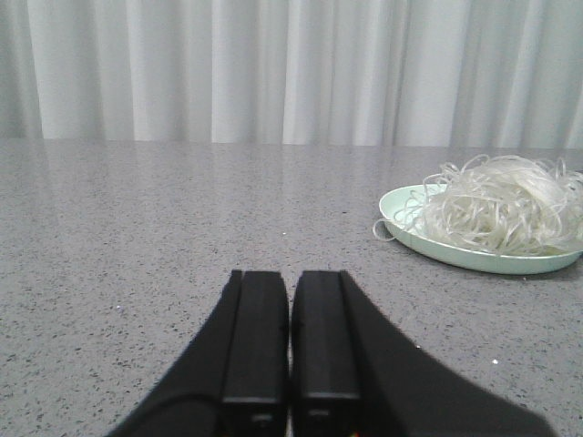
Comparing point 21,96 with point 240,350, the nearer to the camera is point 240,350.
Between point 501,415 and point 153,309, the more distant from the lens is point 153,309.
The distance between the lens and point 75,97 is 76.7 cm.
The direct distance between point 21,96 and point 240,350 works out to 85.2 cm.
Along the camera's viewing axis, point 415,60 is 78.8 cm out.
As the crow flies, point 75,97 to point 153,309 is 59.8 cm.
